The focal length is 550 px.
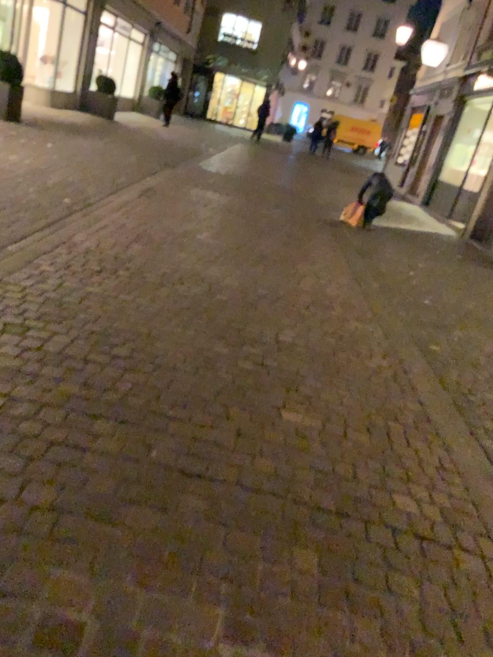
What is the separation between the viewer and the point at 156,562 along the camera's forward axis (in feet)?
5.23

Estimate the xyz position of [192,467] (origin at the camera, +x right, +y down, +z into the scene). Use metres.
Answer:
(-0.20, 0.54, 2.05)

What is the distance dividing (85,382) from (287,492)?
1.01 m

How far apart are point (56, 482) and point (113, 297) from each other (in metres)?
1.77

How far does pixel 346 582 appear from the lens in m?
1.73

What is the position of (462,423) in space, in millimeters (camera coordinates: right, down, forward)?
(1250, 590, 3174)

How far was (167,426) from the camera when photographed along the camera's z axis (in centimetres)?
226

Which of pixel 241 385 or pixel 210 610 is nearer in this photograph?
pixel 210 610

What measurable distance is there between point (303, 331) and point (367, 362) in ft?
1.55

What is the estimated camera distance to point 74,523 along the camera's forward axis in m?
1.64

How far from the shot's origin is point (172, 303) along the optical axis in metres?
3.58

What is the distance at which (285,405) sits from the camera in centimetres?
269

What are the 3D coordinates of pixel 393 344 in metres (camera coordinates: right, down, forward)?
(1.10, 0.17, 4.09)

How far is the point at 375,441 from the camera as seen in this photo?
2.65 m

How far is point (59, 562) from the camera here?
1.51m

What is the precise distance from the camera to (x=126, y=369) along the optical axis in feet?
8.56

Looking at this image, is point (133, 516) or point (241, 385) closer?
point (133, 516)

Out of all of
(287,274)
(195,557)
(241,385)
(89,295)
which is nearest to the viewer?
(195,557)

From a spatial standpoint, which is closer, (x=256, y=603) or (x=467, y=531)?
(x=256, y=603)

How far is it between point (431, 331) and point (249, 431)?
108 inches

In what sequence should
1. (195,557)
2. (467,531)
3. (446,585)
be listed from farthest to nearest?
1. (467,531)
2. (446,585)
3. (195,557)

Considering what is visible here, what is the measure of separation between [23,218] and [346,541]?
386cm

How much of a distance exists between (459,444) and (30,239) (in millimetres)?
3299
